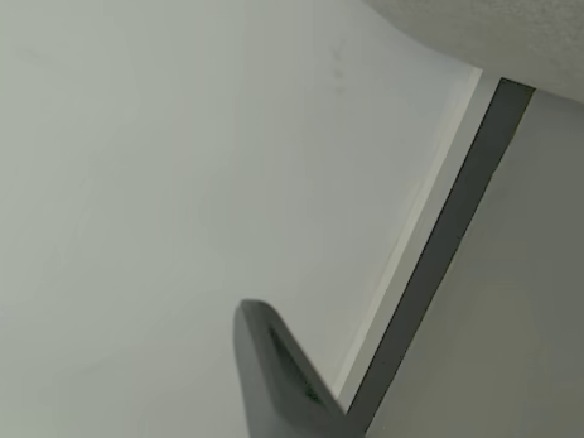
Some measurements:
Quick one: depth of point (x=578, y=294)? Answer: roughly 61.5 cm
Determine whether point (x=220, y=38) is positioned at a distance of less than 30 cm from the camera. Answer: no
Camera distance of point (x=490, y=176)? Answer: roughly 72.4 cm
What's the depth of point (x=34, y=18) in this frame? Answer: roughly 49.5 cm
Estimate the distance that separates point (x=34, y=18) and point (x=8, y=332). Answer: roughly 31.8 cm
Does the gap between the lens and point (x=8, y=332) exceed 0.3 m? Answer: yes
